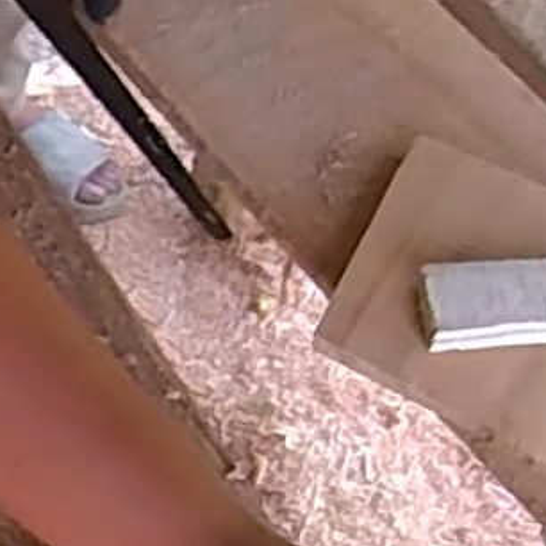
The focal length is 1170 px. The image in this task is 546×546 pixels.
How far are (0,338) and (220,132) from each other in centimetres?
35.9

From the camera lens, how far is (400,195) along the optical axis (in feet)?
2.10

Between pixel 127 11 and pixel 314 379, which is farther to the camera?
pixel 314 379

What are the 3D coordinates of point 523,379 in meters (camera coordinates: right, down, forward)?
(0.127, 0.054, 0.591)

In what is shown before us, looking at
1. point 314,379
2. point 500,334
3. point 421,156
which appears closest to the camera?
point 500,334

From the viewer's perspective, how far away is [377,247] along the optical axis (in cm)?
62.5

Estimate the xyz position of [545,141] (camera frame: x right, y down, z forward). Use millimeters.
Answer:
(155, -74, 679)

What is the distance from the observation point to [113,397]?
34.4 cm

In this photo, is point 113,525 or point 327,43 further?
point 327,43

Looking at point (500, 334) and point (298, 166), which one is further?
point (298, 166)

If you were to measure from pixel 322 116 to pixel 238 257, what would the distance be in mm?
860

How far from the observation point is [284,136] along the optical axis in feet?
2.22

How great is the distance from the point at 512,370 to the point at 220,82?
0.24 meters

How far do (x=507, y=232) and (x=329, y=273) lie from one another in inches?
3.84

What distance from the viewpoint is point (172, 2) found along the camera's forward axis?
2.305 feet

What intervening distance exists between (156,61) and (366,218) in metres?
0.15

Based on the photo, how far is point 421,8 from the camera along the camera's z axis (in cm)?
71.2

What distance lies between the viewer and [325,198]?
0.66 m

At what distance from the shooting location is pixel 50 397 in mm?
335

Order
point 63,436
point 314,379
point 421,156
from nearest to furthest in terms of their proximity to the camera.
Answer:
point 63,436 → point 421,156 → point 314,379

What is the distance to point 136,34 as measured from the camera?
699 mm

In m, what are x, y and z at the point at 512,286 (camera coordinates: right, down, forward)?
(0.120, 0.007, 0.589)

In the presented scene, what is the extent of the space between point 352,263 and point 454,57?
157 mm
